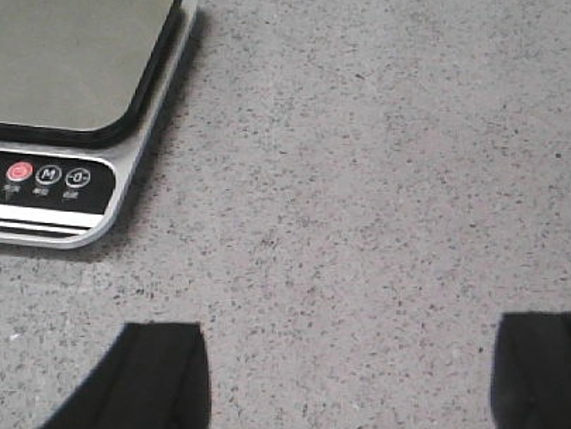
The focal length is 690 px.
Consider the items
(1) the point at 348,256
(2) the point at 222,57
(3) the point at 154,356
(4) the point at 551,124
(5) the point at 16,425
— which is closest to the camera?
(3) the point at 154,356

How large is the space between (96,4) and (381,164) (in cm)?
19.1

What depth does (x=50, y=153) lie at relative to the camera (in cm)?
35.9

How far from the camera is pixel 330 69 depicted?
42.6 centimetres

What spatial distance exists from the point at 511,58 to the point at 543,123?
5.9cm

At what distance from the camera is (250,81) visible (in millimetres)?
421

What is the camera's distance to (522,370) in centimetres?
9.4

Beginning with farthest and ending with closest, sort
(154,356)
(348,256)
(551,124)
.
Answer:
(551,124), (348,256), (154,356)

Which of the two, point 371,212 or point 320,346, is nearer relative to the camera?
point 320,346

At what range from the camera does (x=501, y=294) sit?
1.065 ft

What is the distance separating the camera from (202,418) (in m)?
0.11

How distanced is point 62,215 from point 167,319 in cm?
7.0

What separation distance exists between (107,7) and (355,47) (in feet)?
0.50

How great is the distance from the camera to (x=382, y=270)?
335 millimetres

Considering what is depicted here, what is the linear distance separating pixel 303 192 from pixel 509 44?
18.0 centimetres

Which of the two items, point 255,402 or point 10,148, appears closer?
point 255,402

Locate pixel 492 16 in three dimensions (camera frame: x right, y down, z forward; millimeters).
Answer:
(140, -133, 455)

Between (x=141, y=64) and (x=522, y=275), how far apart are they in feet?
0.74

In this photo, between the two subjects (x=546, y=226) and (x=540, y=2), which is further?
(x=540, y=2)

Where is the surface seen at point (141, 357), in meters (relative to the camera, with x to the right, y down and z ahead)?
(-0.020, 0.020, 0.100)

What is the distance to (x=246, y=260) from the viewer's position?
0.34m

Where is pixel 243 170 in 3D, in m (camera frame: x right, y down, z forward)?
(-0.023, -0.024, 0.378)

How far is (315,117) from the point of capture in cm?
40.0
